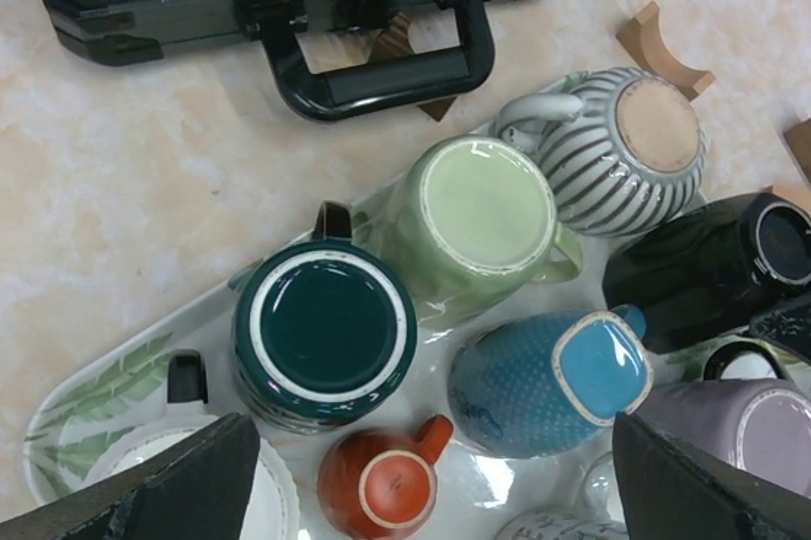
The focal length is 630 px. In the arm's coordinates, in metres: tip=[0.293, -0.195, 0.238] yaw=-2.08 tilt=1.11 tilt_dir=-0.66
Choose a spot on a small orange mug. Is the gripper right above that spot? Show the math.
Small orange mug: at (377, 471)
Where the gripper would land: (317, 463)
Error right in the picture ≈ 0.022 m
Error up in the picture ≈ -0.005 m
Picture right, in the arm's axes = (cos(yaw), sin(yaw)) = (cos(-2.08), sin(-2.08)) = (-0.487, -0.873)
Picture up, in the arm's axes = (-sin(yaw), cos(yaw)) = (0.873, -0.487)
Move = error right * picture right + error up * picture up = 0.022 * (-0.487, -0.873) + (-0.005) * (0.873, -0.487) = (-0.015, -0.017) m
Goal = tip + move = (0.293, -0.195) + (-0.015, -0.017) = (0.278, -0.212) m
Distance to move = sqrt((-0.015)^2 + (-0.017)^2) = 0.023 m
Lined up (within 0.02 m)? 0.023 >= 0.02, so no
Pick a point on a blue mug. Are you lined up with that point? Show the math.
Blue mug: at (547, 376)
Where the gripper would land: (317, 463)
Error right in the picture ≈ 0.093 m
Error up in the picture ≈ 0.038 m
Picture right, in the arm's axes = (cos(yaw), sin(yaw)) = (cos(-2.08), sin(-2.08)) = (-0.487, -0.873)
Picture up, in the arm's axes = (-sin(yaw), cos(yaw)) = (0.873, -0.487)
Move = error right * picture right + error up * picture up = 0.093 * (-0.487, -0.873) + 0.038 * (0.873, -0.487) = (-0.012, -0.100) m
Goal = tip + move = (0.293, -0.195) + (-0.012, -0.100) = (0.281, -0.295) m
Distance to move = sqrt((-0.012)^2 + (-0.100)^2) = 0.101 m
Lined up (within 0.02 m)? 0.101 >= 0.02, so no
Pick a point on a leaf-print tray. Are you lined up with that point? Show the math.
Leaf-print tray: at (111, 398)
Where the gripper would land: (317, 463)
Error right in the picture ≈ -0.108 m
Error up in the picture ≈ 0.031 m
Picture right, in the arm's axes = (cos(yaw), sin(yaw)) = (cos(-2.08), sin(-2.08)) = (-0.487, -0.873)
Picture up, in the arm's axes = (-sin(yaw), cos(yaw)) = (0.873, -0.487)
Move = error right * picture right + error up * picture up = -0.108 * (-0.487, -0.873) + 0.031 * (0.873, -0.487) = (0.080, 0.079) m
Goal = tip + move = (0.293, -0.195) + (0.080, 0.079) = (0.373, -0.116) m
Distance to move = sqrt(0.080^2 + 0.079^2) = 0.112 m
Lined up (within 0.02 m)? 0.112 >= 0.02, so no
